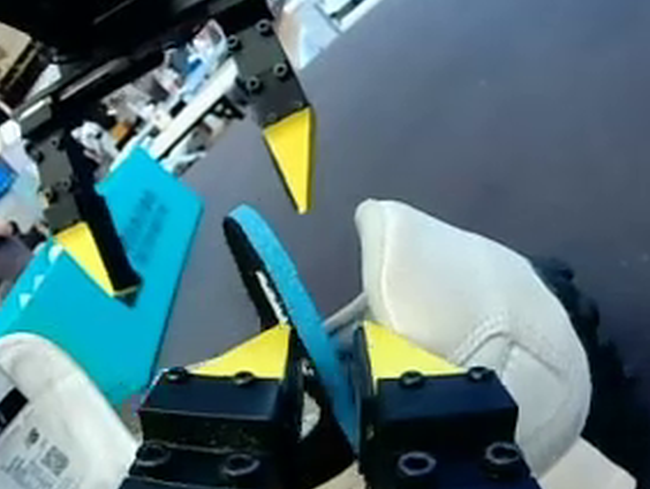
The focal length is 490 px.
Query: Tell me which of the surface at (266, 178) and the surface at (501, 68) sits nearer to the lens.
Result: the surface at (501, 68)
Query: If I'm looking through this camera, how far away is the surface at (471, 243)?
Result: 12.2 cm
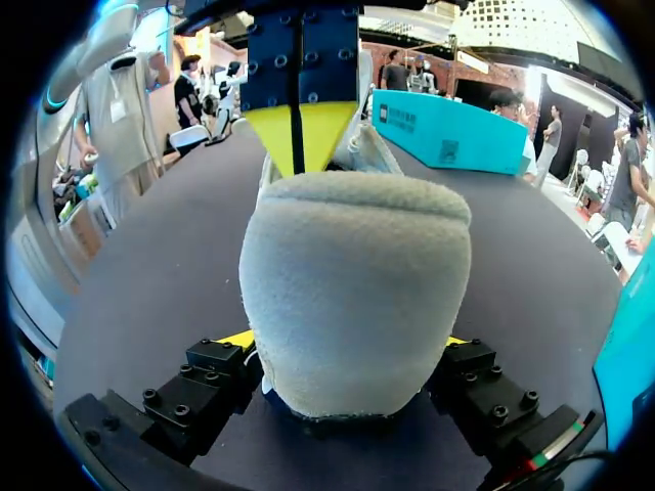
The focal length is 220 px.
Query: Tell me which of the surface at (475, 204) and the surface at (498, 306) sits nearer to the lens.
Result: the surface at (498, 306)
Query: If I'm looking through this camera, how far away is the surface at (403, 397)?
Result: 6.7 cm
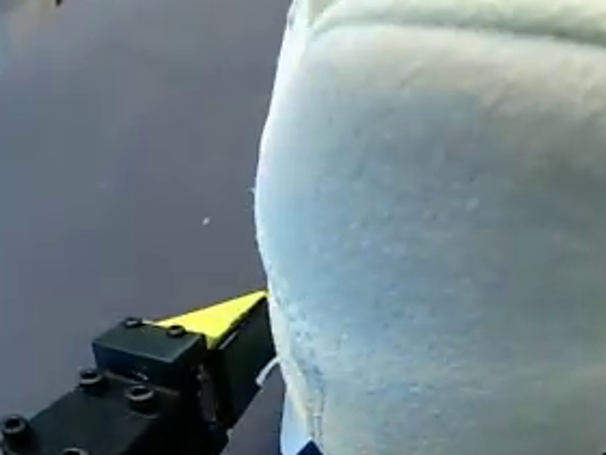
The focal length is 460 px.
Query: Tell me which of the surface at (244, 331) and the surface at (494, 328) sits nearer to the lens.
Result: the surface at (494, 328)
Query: If I'm looking through this camera, how far away is the surface at (238, 337)?
Result: 10.2 cm
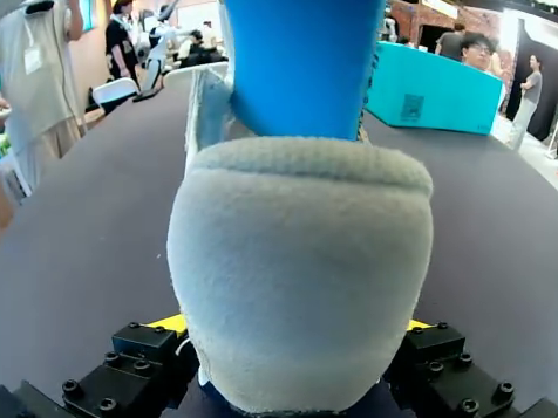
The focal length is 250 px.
Query: Tell me which of the surface at (473, 194) and the surface at (203, 399) sits nearer to the lens.
Result: the surface at (203, 399)
Query: If I'm looking through this camera, how far away is the surface at (168, 83)?
Result: 107.7 cm
